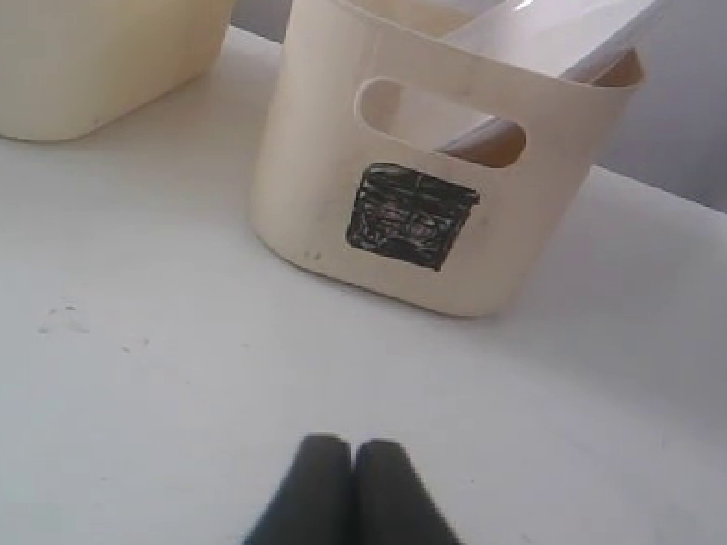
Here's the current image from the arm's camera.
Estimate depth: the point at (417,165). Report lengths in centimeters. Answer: 42.7 cm or so.
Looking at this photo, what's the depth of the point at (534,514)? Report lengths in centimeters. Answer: Maybe 38.6 cm.
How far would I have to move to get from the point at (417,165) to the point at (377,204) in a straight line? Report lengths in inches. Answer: About 1.2 in.
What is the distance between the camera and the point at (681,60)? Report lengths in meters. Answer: It's roughly 0.759 m from the lens.
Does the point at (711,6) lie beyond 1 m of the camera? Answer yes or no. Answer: no
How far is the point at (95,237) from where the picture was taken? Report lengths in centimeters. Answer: Maybe 45.6 cm.
